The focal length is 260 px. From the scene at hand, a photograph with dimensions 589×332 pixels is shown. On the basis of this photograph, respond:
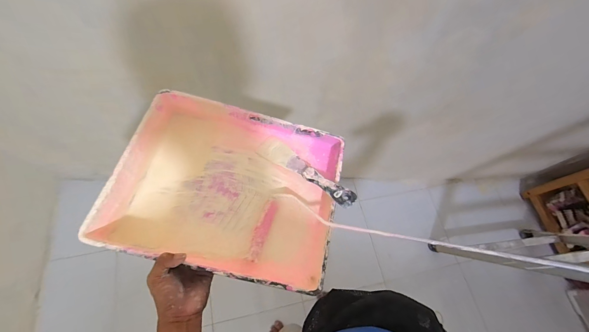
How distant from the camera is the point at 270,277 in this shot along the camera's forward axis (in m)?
0.411

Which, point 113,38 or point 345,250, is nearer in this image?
point 113,38

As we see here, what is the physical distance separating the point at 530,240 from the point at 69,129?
206.7cm

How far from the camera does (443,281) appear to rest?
134.4 centimetres

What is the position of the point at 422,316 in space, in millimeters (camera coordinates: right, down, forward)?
(210, 245, 429)

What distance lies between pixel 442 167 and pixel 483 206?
1.124ft

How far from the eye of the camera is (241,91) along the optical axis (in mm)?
771

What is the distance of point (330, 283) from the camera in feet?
4.136

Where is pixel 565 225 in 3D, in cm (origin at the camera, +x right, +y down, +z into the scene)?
(142.4, 31.3, 137.6)

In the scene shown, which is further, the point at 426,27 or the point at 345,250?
the point at 345,250

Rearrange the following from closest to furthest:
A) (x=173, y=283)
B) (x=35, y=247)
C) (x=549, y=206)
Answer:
(x=173, y=283), (x=35, y=247), (x=549, y=206)

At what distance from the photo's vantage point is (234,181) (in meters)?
0.472

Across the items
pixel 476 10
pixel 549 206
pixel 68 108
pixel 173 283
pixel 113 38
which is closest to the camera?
pixel 173 283

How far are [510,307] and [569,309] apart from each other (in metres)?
0.230

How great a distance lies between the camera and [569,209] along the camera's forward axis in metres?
1.324

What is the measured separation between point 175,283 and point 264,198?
18.4cm

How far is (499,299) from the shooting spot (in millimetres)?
1436

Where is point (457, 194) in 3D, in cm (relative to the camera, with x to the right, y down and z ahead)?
(90.9, 15.8, 146.4)

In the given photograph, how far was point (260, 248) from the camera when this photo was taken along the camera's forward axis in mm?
405

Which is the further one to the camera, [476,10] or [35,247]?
[35,247]

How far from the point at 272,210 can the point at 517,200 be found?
169.3cm

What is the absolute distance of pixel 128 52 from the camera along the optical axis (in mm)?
664

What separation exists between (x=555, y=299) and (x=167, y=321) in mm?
1824
